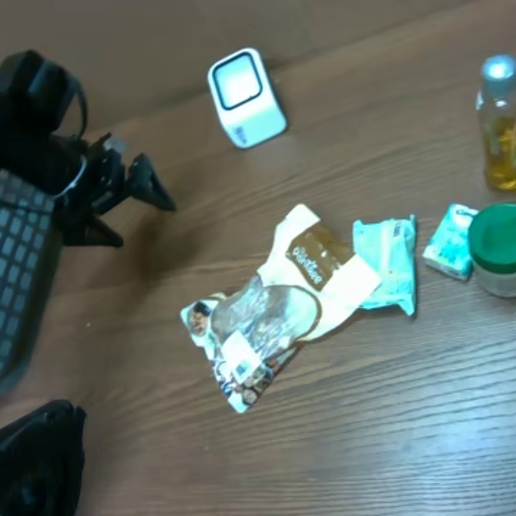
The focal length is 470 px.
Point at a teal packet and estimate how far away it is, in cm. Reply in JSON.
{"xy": [384, 238], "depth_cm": 54.7}
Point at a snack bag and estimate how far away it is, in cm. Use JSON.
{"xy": [316, 280], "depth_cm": 53.5}
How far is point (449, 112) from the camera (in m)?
0.625
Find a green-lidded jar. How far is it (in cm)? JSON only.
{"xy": [506, 234], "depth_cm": 42.8}
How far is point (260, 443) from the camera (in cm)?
51.0
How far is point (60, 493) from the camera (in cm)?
8.8
